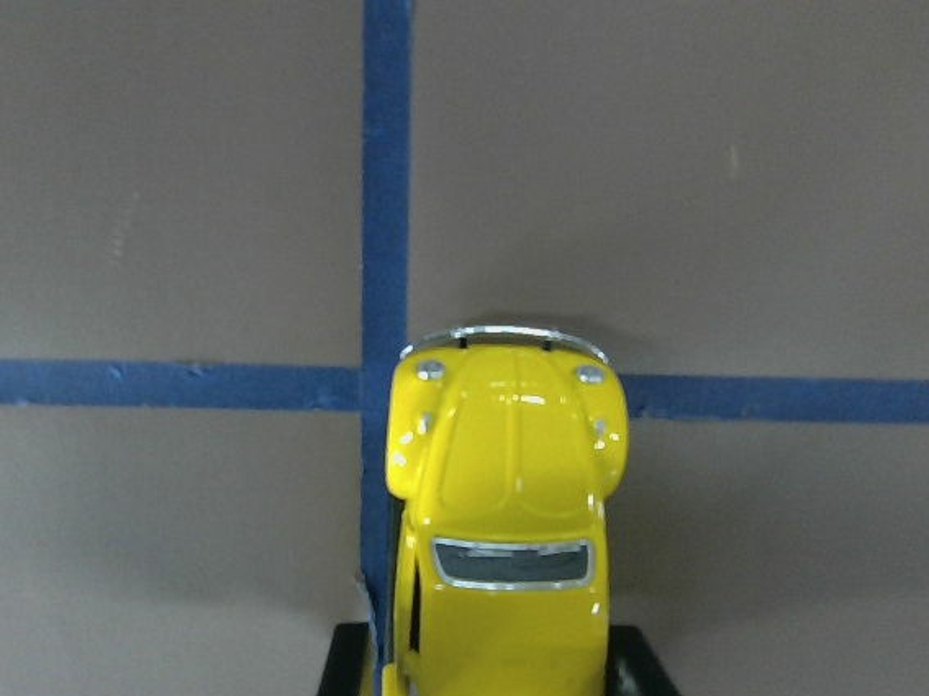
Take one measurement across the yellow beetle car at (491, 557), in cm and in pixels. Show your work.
Physical size ≈ 3.7 cm
Edge pixels: (397, 553), (607, 562)
Size in the image = √((607 − 397)² + (562 − 553)²) = 210 px
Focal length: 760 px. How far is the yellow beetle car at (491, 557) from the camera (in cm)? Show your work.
Distance from the camera = focal length × physical size / size in the image = 760 × 3.7 / 210 = 13.4 cm
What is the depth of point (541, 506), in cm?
13.5
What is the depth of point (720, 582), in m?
0.17
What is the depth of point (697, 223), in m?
0.16
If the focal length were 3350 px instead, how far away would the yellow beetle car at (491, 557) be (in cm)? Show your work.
Distance from the camera = focal length × physical size / size in the image = 3350 × 3.7 / 210 = 59.0 cm
